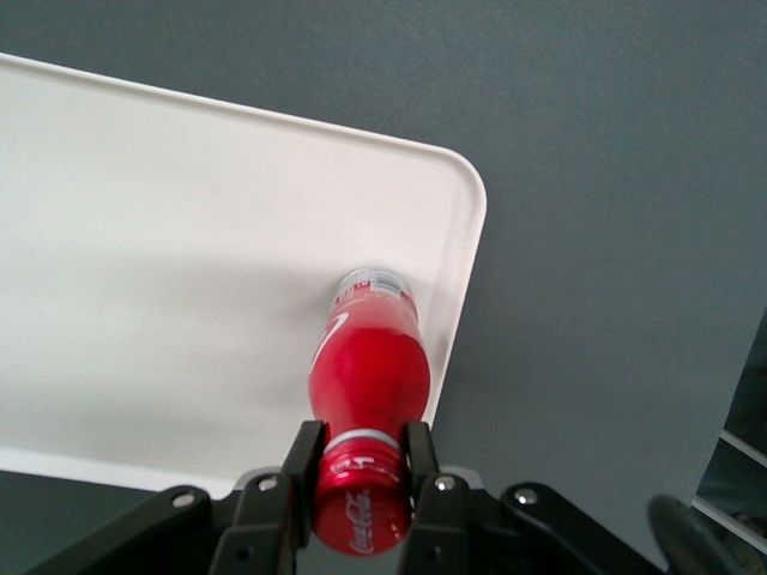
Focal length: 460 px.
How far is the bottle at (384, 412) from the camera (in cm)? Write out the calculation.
Physical span ≈ 3.9 cm
Endpoints: (313, 412), (423, 412)
Apparent span = 423 - 313 = 110 px
Distance from the camera = focal length * physical span / apparent span = 460 * 3.9 / 110 = 16.3 cm
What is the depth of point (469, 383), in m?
0.32
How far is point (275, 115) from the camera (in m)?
0.26
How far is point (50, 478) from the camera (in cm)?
31.5
